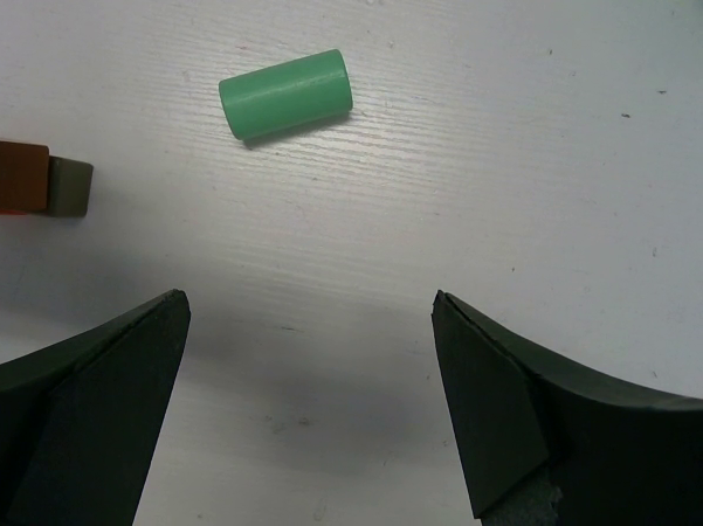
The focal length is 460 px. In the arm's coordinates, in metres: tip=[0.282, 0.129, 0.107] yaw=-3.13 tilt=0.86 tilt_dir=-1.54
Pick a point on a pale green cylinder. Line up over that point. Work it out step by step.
Pale green cylinder: pixel (285, 94)
Where the gripper would land: (322, 278)
Error right in the image ≈ -0.016 m
Error up in the image ≈ 0.088 m
Image right, in the arm's axes = (cos(yaw), sin(yaw)) = (cos(-3.13), sin(-3.13)) = (-1.000, -0.012)
Image up, in the arm's axes = (-sin(yaw), cos(yaw)) = (0.012, -1.000)
Move = error right · image right + error up · image up = -0.016 · (-1.000, -0.012) + 0.088 · (0.012, -1.000) = (0.017, -0.088) m
Goal = tip + move = (0.282, 0.129) + (0.017, -0.088) = (0.299, 0.041) m
Distance to move = √(0.017² + (-0.088)²) = 0.090 m
Lined up to begin with (within 0.02 m)? 0.090 ≥ 0.02, so no
